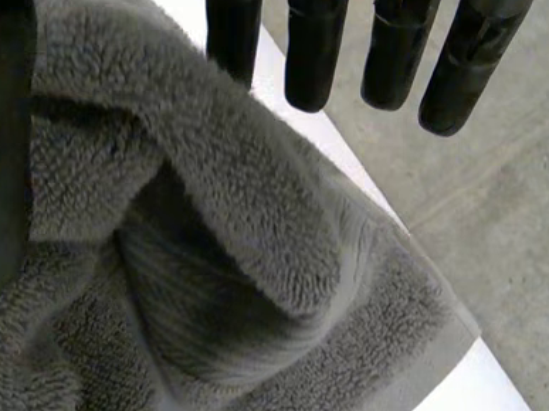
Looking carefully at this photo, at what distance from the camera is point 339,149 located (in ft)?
2.187

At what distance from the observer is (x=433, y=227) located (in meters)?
0.627

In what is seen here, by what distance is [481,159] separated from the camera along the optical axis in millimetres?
610

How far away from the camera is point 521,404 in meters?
0.537

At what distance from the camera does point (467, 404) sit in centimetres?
48.2

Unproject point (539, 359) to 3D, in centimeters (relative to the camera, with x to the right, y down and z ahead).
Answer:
(25.5, 14.9, 55.0)

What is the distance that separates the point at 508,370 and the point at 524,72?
0.982ft

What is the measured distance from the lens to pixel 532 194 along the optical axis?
0.576 metres

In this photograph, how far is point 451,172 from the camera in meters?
0.625

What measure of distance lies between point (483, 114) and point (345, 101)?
16.7 centimetres

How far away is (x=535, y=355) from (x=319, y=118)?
349 mm

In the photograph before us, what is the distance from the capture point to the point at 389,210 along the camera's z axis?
0.648 metres

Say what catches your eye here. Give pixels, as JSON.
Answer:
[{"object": "towel", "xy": [243, 271]}]

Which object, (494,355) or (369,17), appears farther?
(369,17)

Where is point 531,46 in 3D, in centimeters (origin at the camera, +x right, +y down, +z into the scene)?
(25.6, -15.9, 59.8)

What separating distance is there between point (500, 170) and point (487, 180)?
1.5 centimetres
